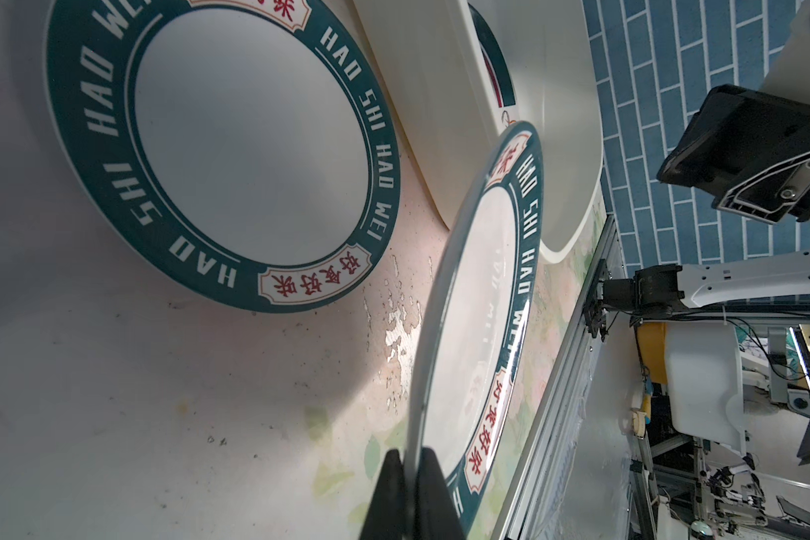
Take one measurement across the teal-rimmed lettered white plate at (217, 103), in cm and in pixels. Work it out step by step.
Real size ≈ 17.6 cm
Edges: (57, 128), (392, 128)
Apparent size = 392 - 57 = 335 px
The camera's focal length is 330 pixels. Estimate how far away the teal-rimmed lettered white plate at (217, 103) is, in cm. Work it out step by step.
Distance from the camera = focal length · real size / apparent size = 330 · 17.6 / 335 = 17.3 cm
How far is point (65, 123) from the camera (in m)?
0.120
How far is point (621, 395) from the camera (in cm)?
81.4
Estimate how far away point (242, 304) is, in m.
0.160
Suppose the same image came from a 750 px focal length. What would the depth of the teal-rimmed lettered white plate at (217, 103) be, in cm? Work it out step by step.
Distance from the camera = focal length · real size / apparent size = 750 · 17.6 / 335 = 39.4 cm
